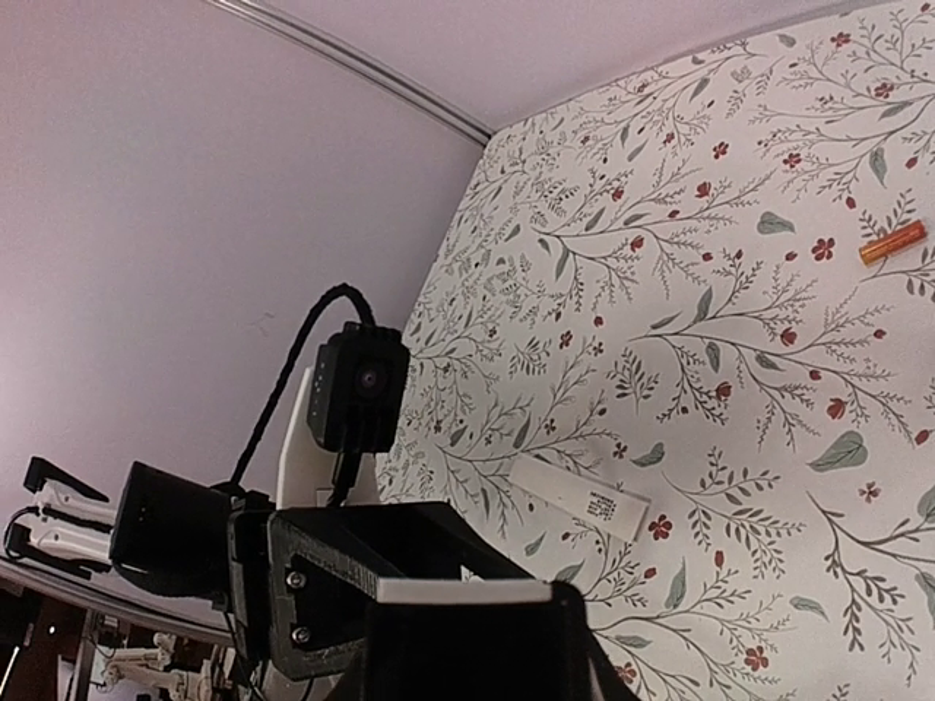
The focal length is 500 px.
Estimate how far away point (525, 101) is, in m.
0.69
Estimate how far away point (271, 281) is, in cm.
72.7
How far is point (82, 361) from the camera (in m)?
0.60
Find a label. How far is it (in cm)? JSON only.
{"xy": [611, 510], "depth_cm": 32.0}
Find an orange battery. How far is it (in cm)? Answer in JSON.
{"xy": [881, 247], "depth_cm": 20.6}
